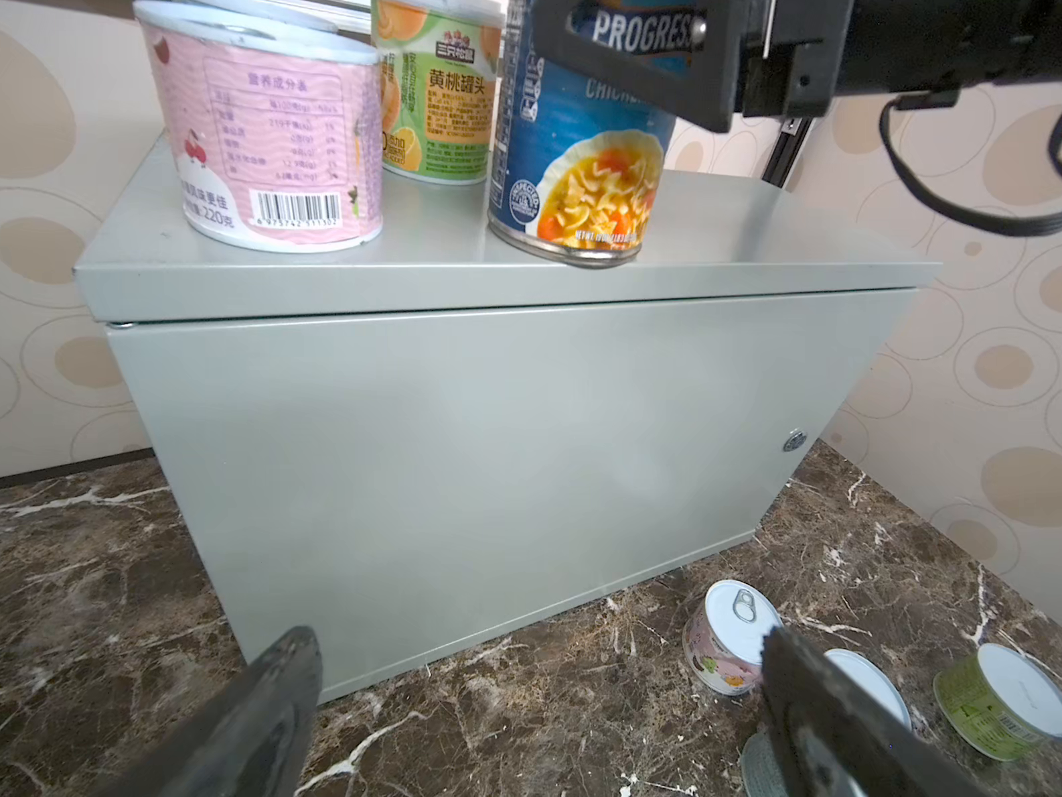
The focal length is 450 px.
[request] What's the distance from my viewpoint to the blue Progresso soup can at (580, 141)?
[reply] 18.5 cm.
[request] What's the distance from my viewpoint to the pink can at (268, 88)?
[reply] 14.1 cm.
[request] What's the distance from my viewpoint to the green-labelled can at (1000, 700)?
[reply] 40.5 cm.
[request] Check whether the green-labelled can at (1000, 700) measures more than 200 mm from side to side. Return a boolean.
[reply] false
